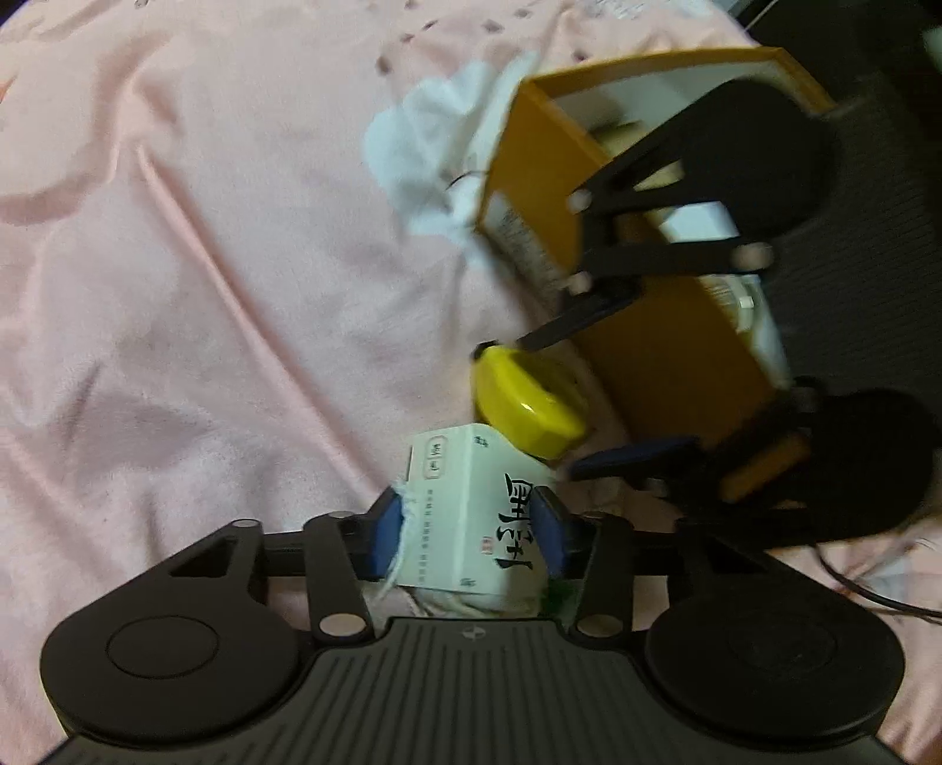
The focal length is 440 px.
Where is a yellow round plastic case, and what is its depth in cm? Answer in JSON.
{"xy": [527, 401], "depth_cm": 16.2}
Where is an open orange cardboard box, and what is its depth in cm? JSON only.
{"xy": [544, 167], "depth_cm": 16.2}
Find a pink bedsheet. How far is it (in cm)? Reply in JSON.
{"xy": [195, 306], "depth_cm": 13.4}
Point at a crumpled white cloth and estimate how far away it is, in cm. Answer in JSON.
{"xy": [430, 153], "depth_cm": 20.5}
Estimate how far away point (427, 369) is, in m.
0.177
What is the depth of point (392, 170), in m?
0.176
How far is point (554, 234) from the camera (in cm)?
18.6
